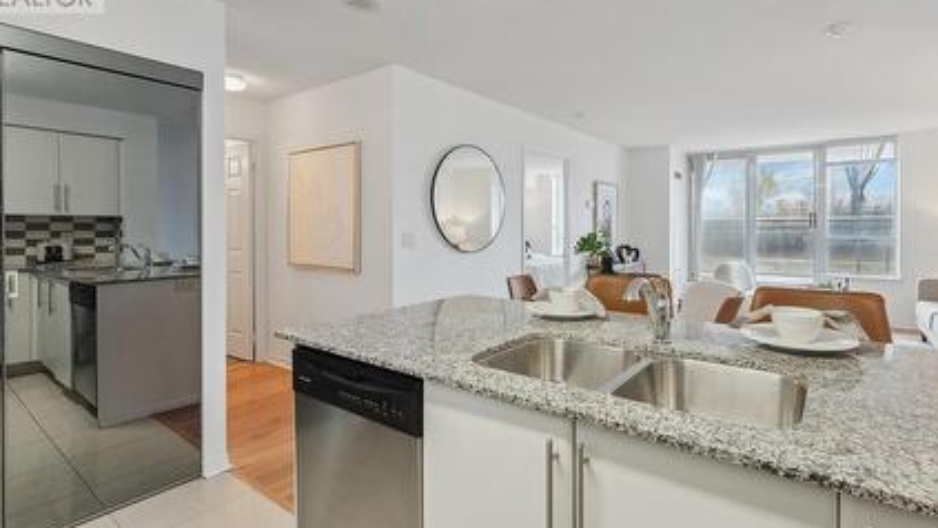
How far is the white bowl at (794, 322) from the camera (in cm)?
129.4
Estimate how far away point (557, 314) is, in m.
1.761
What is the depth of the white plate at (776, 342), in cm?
131.1
